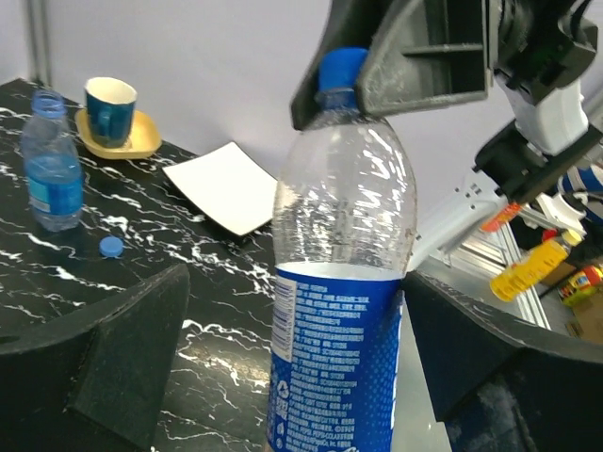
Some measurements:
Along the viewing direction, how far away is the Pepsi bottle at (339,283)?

It's about 137 millimetres away.

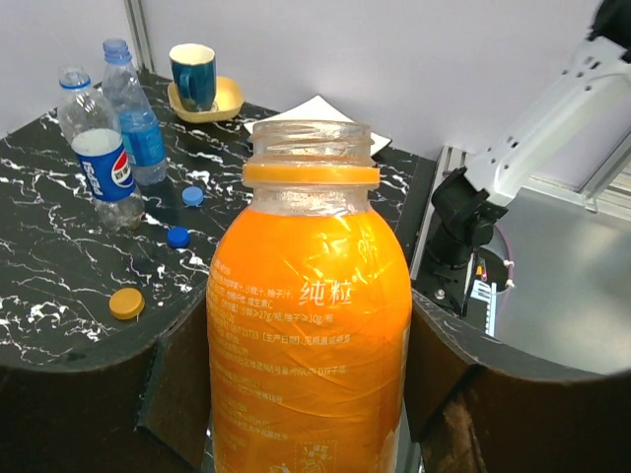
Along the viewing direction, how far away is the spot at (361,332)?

It's about 98 millimetres away.

